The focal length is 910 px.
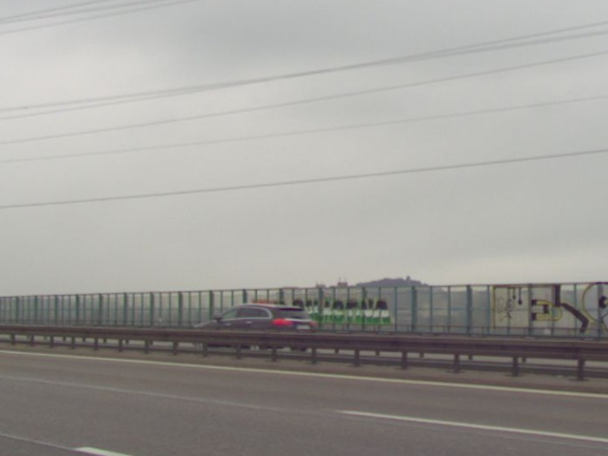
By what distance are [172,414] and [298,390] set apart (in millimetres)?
3880

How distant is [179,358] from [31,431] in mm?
12962

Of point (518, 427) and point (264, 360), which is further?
point (264, 360)

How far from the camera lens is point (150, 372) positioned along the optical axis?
70.5ft

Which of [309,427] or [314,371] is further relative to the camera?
[314,371]

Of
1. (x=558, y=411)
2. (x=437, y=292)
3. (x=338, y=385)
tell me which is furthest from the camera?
(x=437, y=292)

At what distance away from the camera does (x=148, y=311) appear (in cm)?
6151

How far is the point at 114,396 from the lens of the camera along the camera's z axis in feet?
51.3

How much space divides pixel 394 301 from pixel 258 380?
87.9 feet

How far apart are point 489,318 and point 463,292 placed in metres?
1.84

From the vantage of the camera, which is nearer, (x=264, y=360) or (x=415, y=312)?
(x=264, y=360)

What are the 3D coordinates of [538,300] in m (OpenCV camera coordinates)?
(10.21, 3.09, 38.62)

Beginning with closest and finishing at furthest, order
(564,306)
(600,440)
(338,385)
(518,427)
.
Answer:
(600,440) → (518,427) → (338,385) → (564,306)

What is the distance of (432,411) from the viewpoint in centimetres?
1245

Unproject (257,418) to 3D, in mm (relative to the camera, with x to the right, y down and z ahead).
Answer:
(-607, 2490, 12204)

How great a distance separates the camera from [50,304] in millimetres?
71600

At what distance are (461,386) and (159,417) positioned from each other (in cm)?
551

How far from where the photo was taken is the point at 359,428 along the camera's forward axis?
1085cm

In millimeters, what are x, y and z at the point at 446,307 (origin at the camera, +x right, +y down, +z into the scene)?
(6774, 3625, 42348)

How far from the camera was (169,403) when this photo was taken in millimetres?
14503

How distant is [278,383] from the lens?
58.3 feet

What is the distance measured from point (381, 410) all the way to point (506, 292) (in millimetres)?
28408

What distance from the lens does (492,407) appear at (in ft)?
42.2
